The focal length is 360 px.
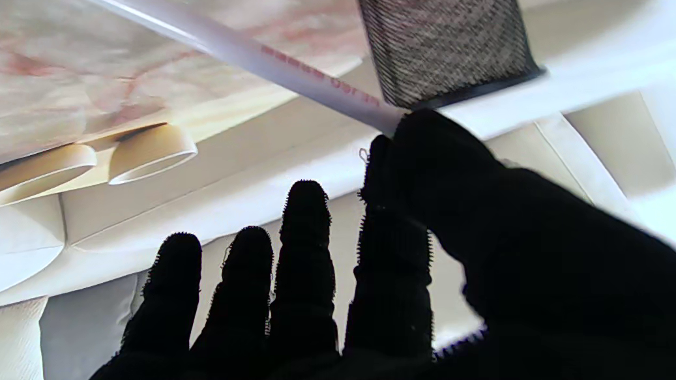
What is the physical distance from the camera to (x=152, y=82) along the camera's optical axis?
31.3 cm

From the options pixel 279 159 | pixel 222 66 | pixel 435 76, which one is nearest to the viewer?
pixel 435 76

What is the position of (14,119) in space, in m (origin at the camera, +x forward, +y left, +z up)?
(0.308, 0.314, 0.068)

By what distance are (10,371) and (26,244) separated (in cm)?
17.2

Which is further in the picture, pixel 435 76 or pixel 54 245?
pixel 54 245

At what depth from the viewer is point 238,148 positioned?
0.440 metres

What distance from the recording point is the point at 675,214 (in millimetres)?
466

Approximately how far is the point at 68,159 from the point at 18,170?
0.261ft

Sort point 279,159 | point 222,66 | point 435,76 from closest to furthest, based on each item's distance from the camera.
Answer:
point 435,76 → point 222,66 → point 279,159

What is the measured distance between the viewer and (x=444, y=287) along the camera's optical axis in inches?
17.69

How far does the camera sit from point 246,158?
431mm

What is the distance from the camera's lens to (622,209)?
0.463m

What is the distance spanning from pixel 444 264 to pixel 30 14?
0.445m

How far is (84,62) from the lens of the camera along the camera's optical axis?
231 millimetres

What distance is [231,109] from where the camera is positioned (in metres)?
0.454

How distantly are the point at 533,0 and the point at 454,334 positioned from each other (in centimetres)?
39.5

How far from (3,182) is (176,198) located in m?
0.259

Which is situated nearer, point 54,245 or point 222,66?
point 222,66

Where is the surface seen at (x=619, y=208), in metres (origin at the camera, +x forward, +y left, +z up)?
(0.463, -0.335, -0.021)

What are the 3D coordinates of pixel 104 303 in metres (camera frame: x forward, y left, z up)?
(0.447, 0.309, -0.151)

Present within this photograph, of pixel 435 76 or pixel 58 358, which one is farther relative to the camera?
pixel 58 358

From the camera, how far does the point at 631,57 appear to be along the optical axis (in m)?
0.465

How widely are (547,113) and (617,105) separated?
8.9cm
